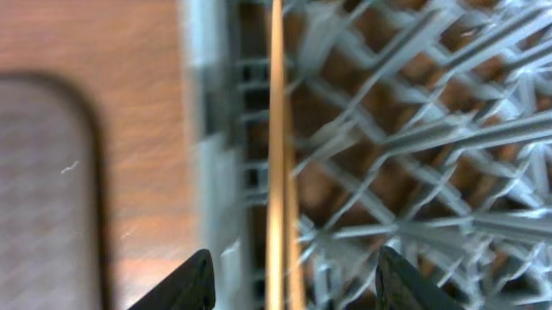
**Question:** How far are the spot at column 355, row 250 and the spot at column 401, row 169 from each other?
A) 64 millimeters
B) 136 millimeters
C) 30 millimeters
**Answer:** A

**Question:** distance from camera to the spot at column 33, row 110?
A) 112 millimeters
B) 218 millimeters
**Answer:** B

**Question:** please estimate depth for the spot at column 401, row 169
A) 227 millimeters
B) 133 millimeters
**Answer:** A

